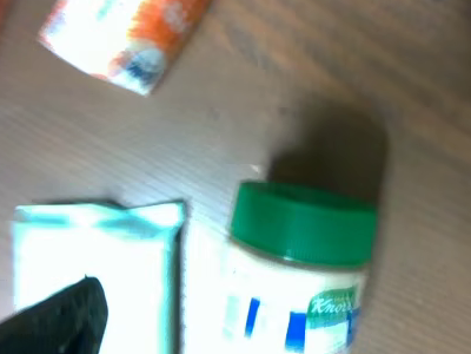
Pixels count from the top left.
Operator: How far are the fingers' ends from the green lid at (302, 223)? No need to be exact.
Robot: 6 cm.
